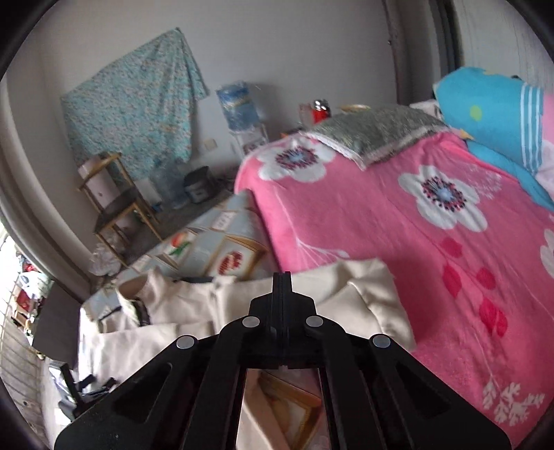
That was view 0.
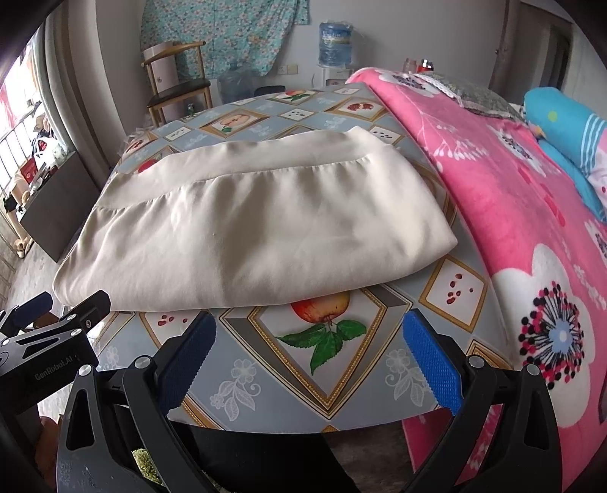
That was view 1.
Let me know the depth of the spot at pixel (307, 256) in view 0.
34.7cm

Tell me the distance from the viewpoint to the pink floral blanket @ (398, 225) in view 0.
34.3cm

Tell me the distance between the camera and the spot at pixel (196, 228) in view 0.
51.9cm

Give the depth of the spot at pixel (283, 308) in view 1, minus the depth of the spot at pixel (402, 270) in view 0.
-7.1cm

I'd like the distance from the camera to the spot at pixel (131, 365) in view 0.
25.7cm

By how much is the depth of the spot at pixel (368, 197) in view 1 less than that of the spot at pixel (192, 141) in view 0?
136.9cm

